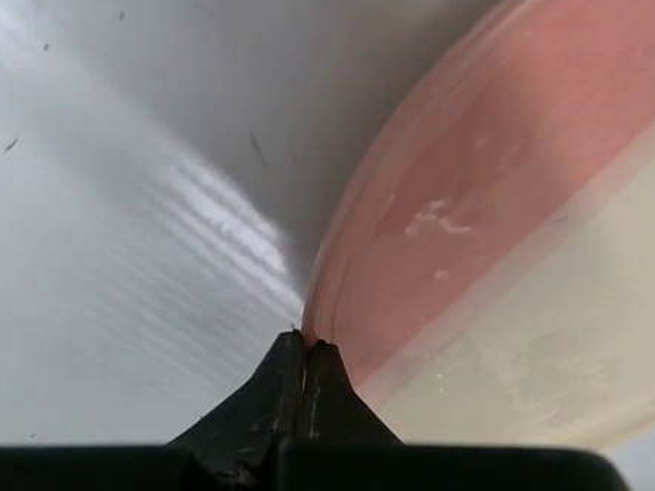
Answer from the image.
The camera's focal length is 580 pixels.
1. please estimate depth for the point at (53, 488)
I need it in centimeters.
~3.2 cm.
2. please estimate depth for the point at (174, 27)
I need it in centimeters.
~12.3 cm.
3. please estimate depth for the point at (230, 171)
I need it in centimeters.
~14.7 cm.
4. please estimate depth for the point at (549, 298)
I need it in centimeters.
~19.4 cm.
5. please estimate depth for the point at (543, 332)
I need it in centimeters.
~20.4 cm.
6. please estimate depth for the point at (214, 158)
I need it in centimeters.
~14.4 cm.
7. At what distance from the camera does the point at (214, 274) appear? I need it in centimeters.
~16.6 cm.
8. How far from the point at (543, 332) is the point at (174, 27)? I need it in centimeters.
~15.5 cm.
